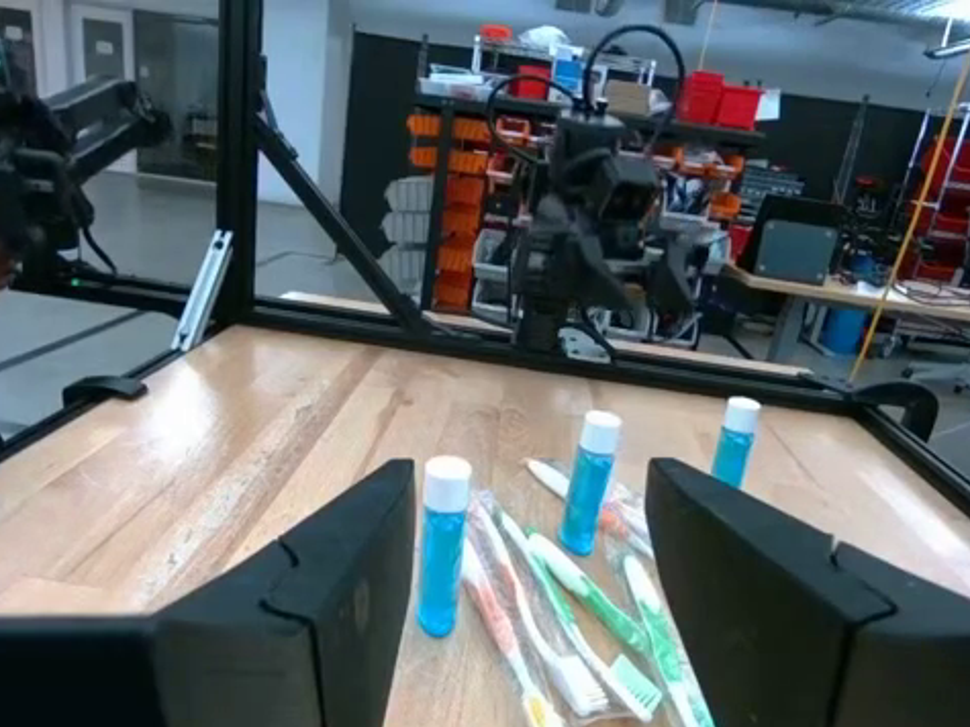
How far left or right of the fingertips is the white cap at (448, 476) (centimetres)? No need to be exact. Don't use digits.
Two centimetres left.
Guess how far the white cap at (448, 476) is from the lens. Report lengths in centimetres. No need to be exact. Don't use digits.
Thirty-one centimetres.
